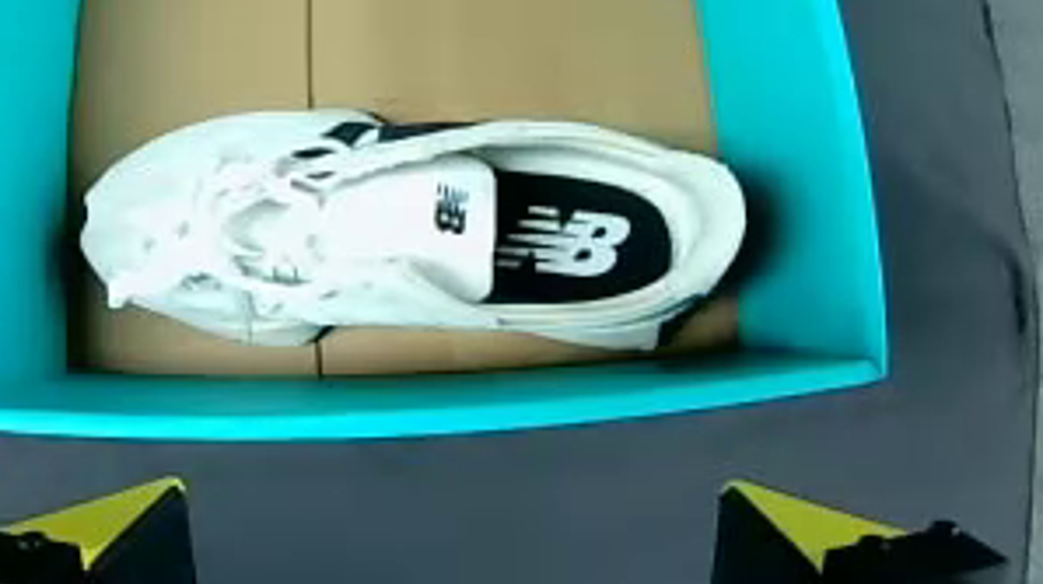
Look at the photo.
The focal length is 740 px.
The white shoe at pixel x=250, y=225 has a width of 7.3 centimetres.
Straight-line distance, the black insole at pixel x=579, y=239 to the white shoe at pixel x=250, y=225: 13.7 centimetres.
